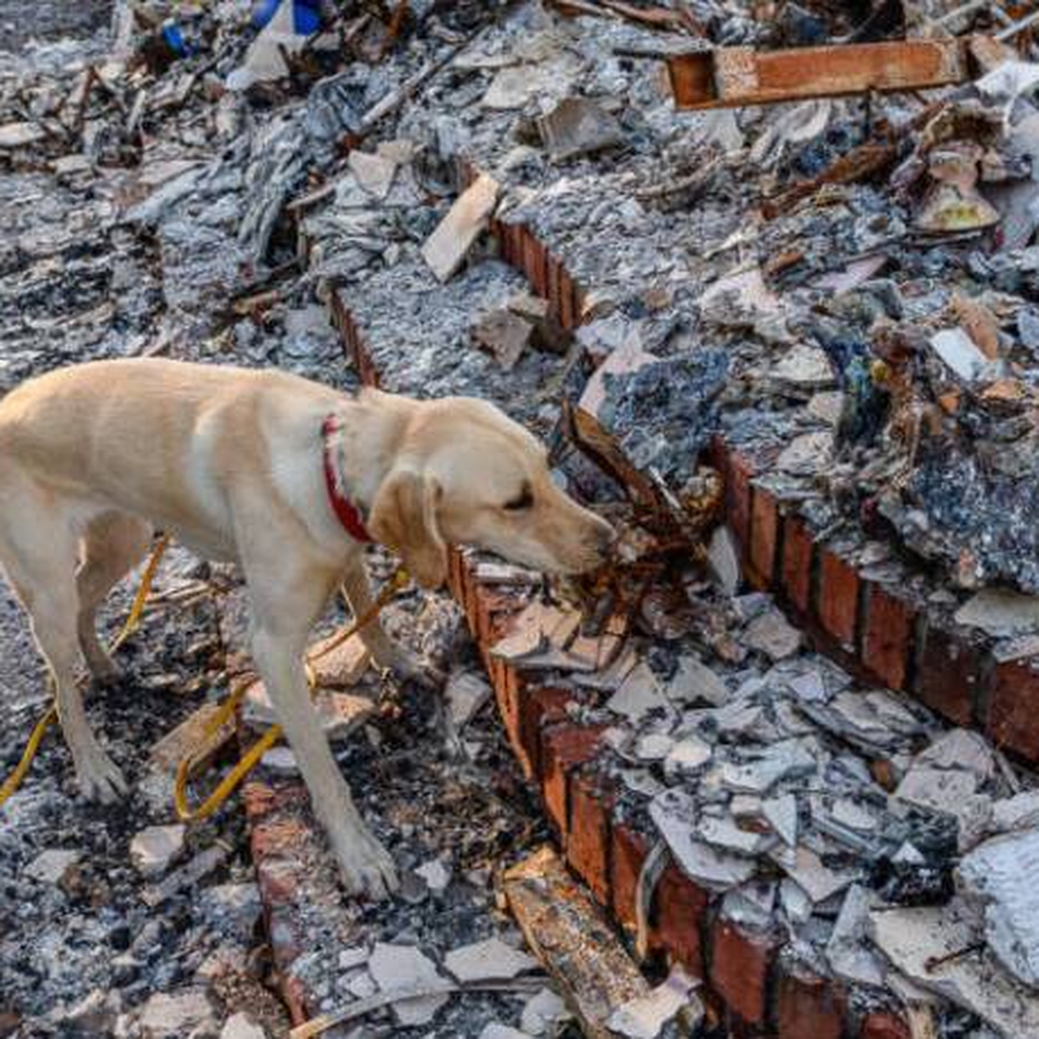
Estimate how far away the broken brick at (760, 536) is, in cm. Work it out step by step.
Edges: (766, 490), (760, 585)
Physical size ≈ 23.4 cm
Size in pixels = √((766 - 760)² + (585 - 490)²) = 95 px
Focal length ≈ 1340 px
Distance from the camera = focal length · physical size / size in pixels = 1340 · 23.4 / 95 = 330.1 cm
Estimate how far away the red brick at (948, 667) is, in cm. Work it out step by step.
Edges: (951, 627), (951, 721)
Physical size ≈ 20.2 cm
Size in pixels = 721 - 627 = 94 px
Distance from the camera = focal length · physical size / size in pixels = 1340 · 20.2 / 94 = 288.0 cm
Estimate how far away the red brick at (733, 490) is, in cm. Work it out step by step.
Edges: (727, 445), (741, 538)
Physical size ≈ 23.8 cm
Size in pixels = √((741 - 727)² + (538 - 445)²) = 94 px
Distance from the camera = focal length · physical size / size in pixels = 1340 · 23.8 / 94 = 339.3 cm
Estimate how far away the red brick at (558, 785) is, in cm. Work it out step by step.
Edges: (569, 721), (569, 835)
Physical size ≈ 26.7 cm
Size in pixels = 835 - 721 = 114 px
Distance from the camera = focal length · physical size / size in pixels = 1340 · 26.7 / 114 = 313.8 cm
